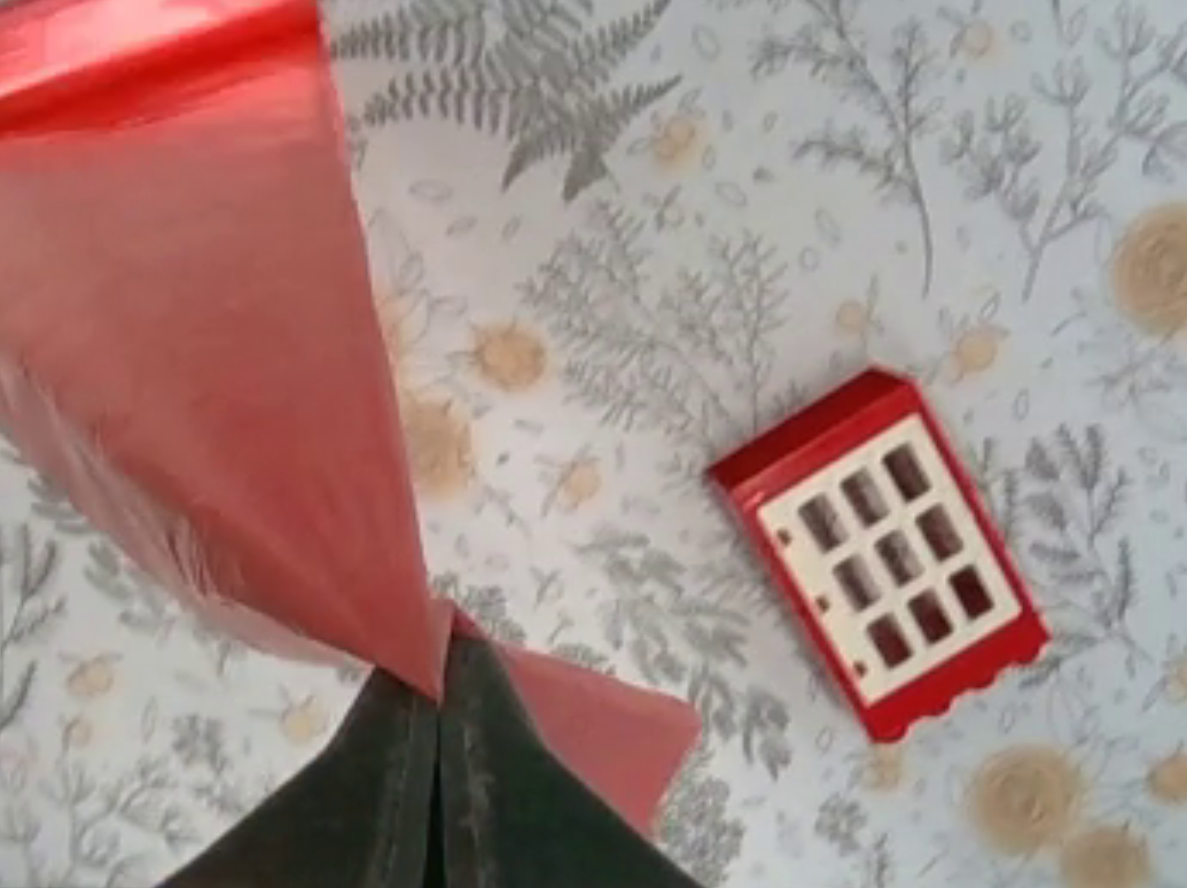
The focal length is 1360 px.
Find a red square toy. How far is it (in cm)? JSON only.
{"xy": [861, 511], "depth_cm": 40.4}
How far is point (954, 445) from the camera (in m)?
0.431
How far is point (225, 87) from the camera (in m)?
0.383
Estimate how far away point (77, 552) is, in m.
0.423
